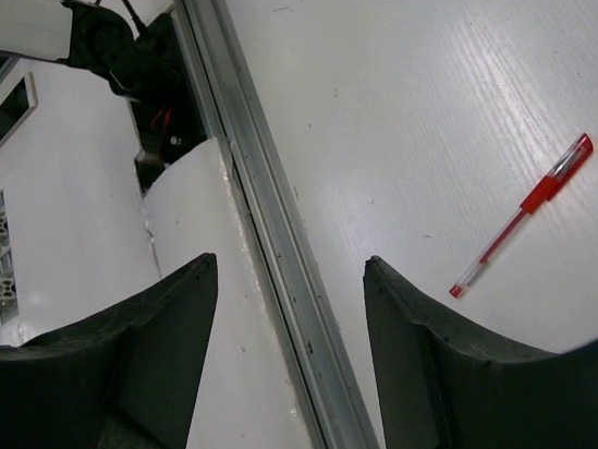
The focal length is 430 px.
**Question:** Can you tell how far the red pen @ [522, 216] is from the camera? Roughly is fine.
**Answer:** Roughly 12 in.

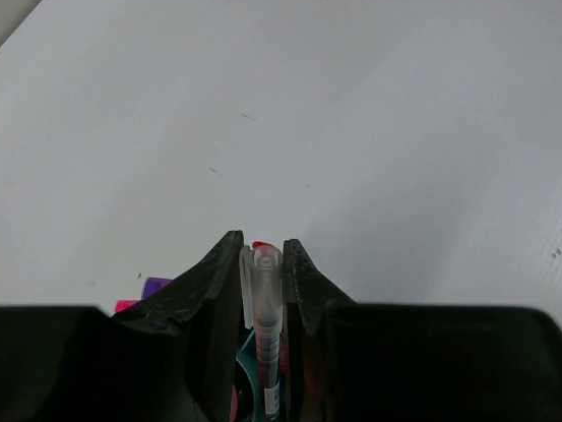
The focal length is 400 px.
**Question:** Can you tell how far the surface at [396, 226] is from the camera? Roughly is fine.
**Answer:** Roughly 14 in.

